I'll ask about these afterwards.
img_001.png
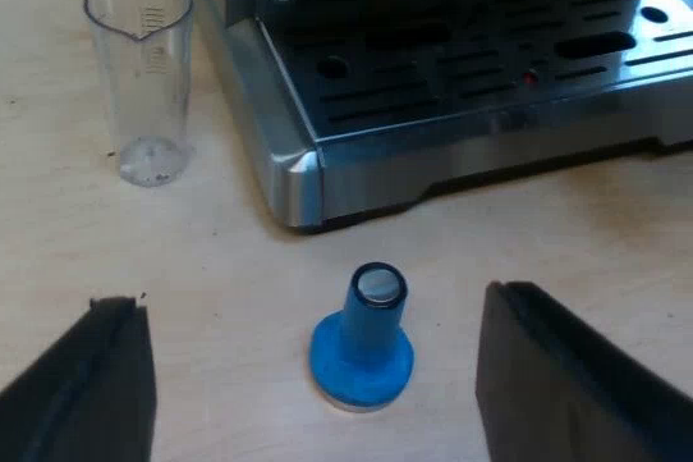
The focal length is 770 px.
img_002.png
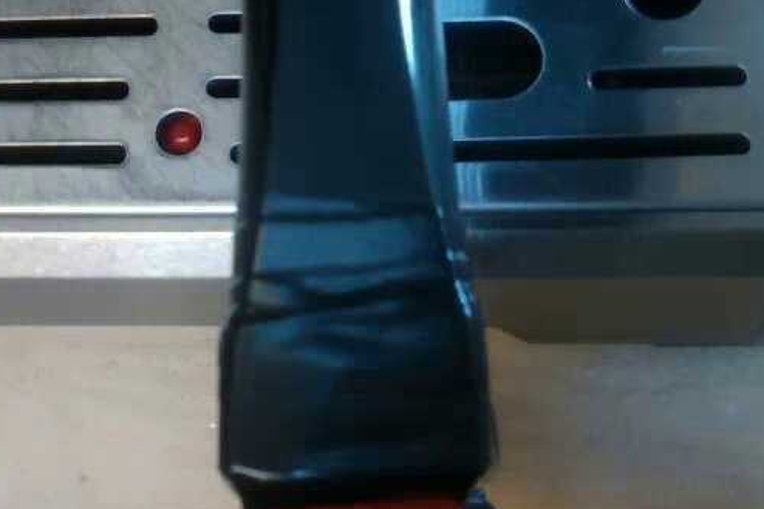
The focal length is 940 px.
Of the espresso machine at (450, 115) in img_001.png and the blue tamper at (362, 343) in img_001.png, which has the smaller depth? the blue tamper
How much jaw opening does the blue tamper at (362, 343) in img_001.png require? about 0.05 meters
